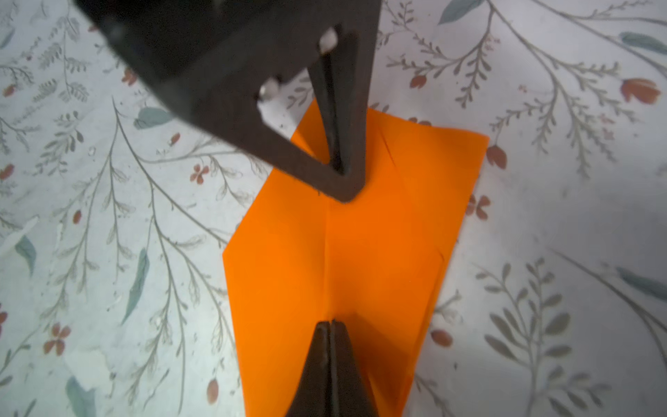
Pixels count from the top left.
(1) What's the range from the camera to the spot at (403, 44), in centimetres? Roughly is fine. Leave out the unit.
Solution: 14
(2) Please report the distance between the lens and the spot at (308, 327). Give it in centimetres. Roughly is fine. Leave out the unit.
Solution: 10
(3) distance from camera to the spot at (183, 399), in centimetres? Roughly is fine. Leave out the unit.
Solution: 10
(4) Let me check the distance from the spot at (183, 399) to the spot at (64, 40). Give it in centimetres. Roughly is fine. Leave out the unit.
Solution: 29
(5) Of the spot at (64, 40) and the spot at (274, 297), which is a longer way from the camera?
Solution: spot at (64, 40)
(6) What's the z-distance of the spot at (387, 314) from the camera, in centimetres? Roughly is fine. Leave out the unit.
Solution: 10
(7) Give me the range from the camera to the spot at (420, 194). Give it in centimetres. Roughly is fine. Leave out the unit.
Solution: 11
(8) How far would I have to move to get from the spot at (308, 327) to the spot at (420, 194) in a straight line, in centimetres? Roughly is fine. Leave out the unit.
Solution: 8
